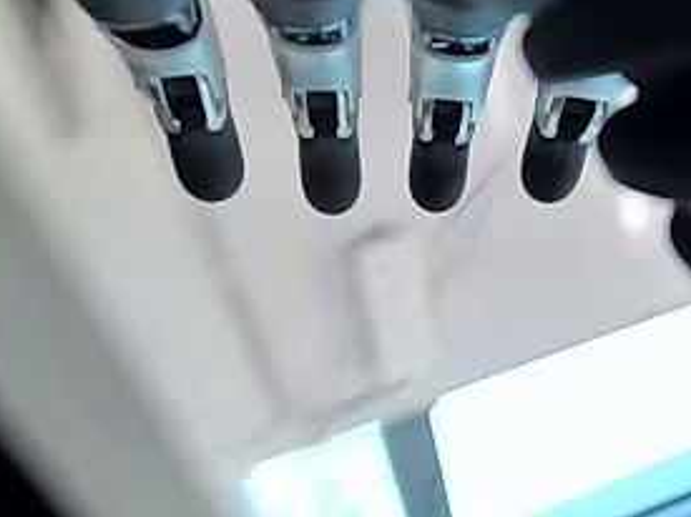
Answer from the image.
The depth of the spot at (x=262, y=309) is 94.3 cm.
The depth of the spot at (x=639, y=43) is 6.6 cm.
The depth of the spot at (x=317, y=11) is 13.5 cm.
The depth of the spot at (x=332, y=242) is 95.8 cm.
The depth of the spot at (x=488, y=41) is 17.9 cm.
The depth of the spot at (x=365, y=249) is 99.1 cm.
